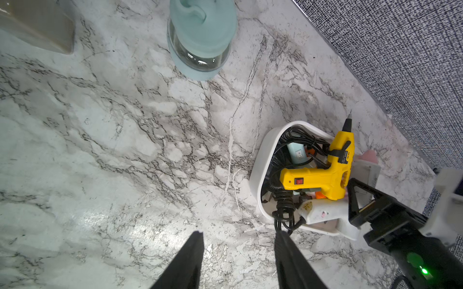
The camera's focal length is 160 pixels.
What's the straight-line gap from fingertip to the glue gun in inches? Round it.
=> 8
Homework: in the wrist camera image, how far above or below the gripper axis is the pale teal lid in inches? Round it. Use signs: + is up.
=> 5
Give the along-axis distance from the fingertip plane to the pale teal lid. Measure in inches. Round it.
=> 5
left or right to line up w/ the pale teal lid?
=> left
